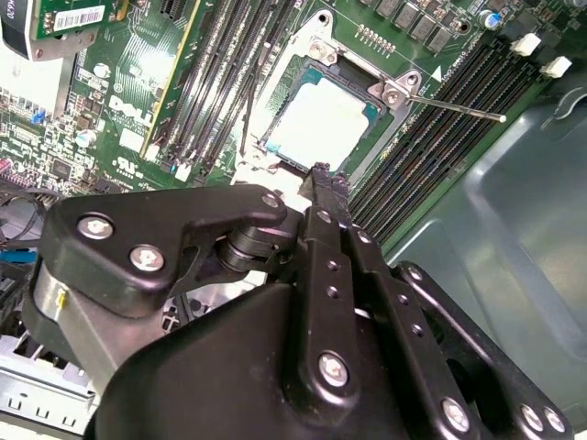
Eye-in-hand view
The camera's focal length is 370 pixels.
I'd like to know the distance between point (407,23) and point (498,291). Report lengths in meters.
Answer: 0.132 m.
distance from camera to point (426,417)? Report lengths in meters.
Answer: 0.063 m.
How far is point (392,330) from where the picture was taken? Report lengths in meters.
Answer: 0.083 m.
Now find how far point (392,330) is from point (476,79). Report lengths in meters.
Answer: 0.159 m.
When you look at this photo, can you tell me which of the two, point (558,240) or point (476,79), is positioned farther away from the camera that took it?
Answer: Point (476,79).
